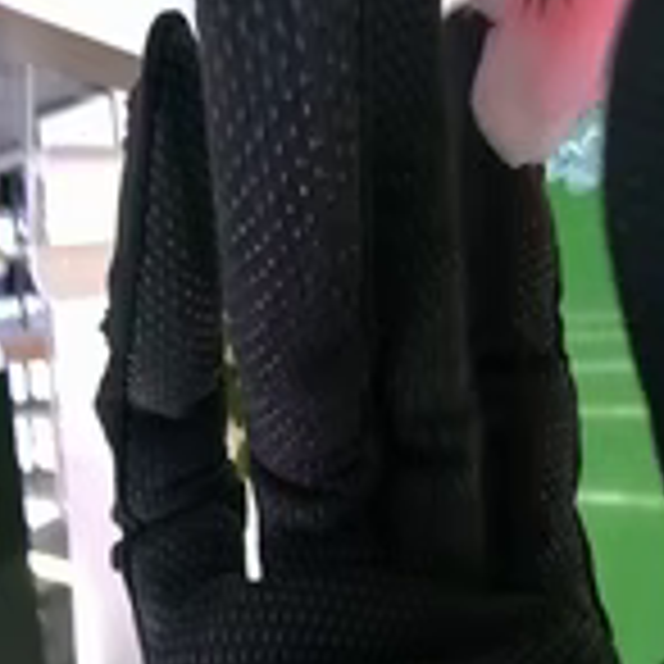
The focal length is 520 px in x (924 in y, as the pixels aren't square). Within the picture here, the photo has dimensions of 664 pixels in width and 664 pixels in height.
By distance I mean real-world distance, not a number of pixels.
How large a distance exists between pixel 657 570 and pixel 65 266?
245.3 cm

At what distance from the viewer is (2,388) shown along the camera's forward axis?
756mm

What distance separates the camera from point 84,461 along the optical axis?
318.8cm

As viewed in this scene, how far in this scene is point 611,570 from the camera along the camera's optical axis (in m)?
1.107

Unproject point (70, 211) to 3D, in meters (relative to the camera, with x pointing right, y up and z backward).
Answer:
(-1.398, 0.365, -2.831)

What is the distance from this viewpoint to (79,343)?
313.7 cm

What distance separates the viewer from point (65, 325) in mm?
3184

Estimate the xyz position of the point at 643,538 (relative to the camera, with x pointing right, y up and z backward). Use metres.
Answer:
(0.674, -0.253, -1.070)

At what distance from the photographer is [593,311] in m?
1.087

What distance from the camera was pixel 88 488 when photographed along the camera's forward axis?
125.27 inches

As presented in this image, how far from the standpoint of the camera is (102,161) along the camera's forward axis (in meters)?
2.360

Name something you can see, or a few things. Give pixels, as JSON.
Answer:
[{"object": "pink flower", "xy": [561, 2]}]
